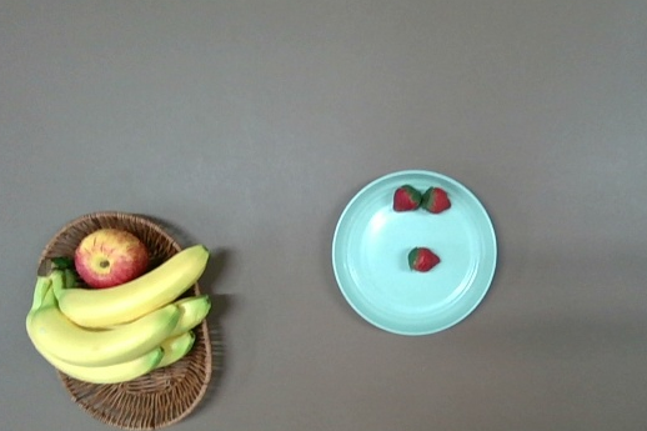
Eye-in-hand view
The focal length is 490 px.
> Looking at the picture, what's the actual width of the plate seen at (404,301)? Use a full sentence.
From the image, the width of the plate seen at (404,301) is estimated at 198 mm.
> Give me the depth of the brown wicker basket seen at (154,401). Use a full sentence.
The brown wicker basket seen at (154,401) lies at roughly 634 mm from the camera.
> Estimate depth: the strawberry seen at (424,259). Use a full sentence.
The camera depth at the strawberry seen at (424,259) is 580 mm.
> Where along the depth axis is the plate seen at (404,301), counting from the camera? Use a full sentence.
From where the picture was taken, the plate seen at (404,301) is about 614 mm away.
